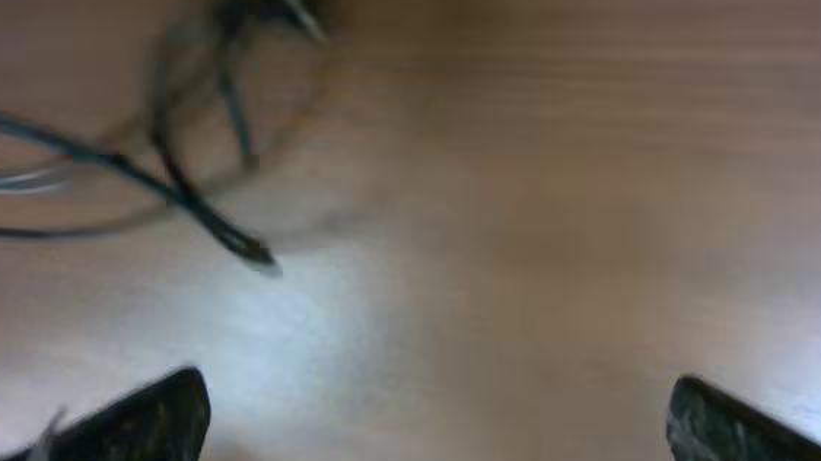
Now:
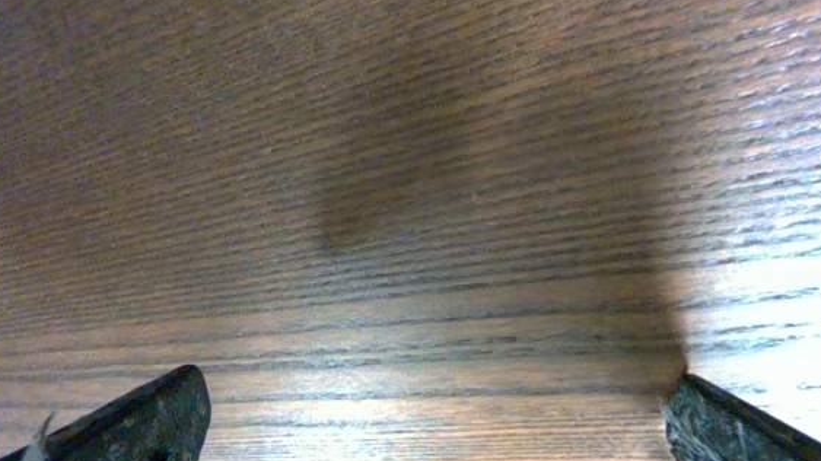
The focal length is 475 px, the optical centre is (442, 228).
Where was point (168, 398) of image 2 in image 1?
on the gripper
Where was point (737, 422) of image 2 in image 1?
on the gripper
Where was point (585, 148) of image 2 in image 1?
out of view
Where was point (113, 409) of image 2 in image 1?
on the gripper
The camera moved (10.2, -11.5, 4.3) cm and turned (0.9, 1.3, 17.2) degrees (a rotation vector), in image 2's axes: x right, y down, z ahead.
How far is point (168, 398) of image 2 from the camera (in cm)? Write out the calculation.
Match in image 1: it moves with the camera, so can't triangulate
Depth by eye ≈ 8.0 cm
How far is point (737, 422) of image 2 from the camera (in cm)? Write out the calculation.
Match in image 1: it moves with the camera, so can't triangulate
Depth by eye ≈ 7.6 cm
